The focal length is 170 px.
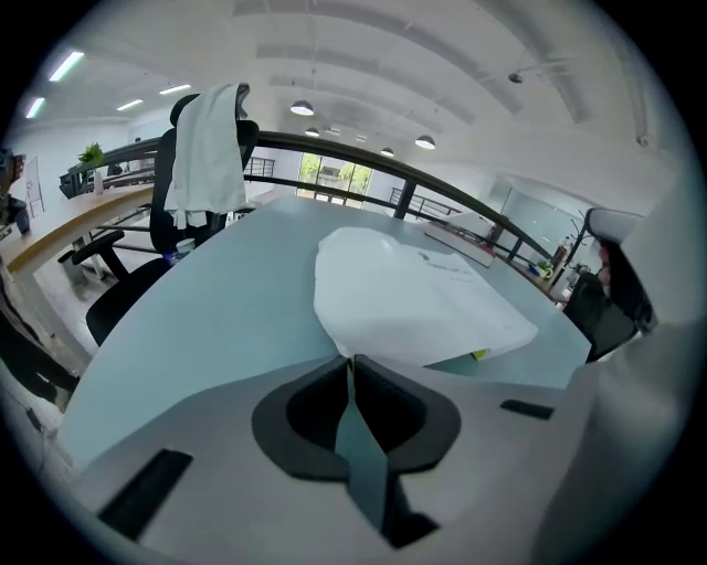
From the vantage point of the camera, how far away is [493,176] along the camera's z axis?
111.57 inches

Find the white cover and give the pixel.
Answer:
(409, 297)

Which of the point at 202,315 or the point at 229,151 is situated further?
the point at 229,151

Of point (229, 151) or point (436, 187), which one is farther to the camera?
point (436, 187)

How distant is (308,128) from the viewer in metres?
4.312

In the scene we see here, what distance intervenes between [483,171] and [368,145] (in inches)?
156.98

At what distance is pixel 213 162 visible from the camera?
37.5 centimetres

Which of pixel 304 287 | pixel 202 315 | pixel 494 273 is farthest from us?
pixel 494 273

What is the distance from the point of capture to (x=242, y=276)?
184mm

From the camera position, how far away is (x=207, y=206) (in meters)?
0.427

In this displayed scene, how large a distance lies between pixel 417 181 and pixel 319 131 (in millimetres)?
5982

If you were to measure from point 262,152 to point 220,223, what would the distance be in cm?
607.7

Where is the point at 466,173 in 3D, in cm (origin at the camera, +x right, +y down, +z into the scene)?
(307.4, -279.4, 348.7)

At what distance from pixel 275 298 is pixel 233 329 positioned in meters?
0.056

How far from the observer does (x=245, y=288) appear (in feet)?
0.564

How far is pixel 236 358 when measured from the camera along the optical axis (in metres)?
0.111

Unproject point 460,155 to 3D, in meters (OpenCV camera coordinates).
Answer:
(3.054, -3.473, 3.548)

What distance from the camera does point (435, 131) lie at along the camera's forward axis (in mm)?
4021
